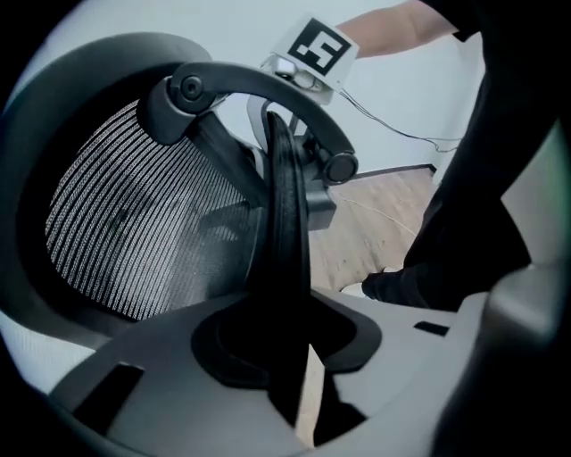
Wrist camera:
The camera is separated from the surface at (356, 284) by 84.3 cm.
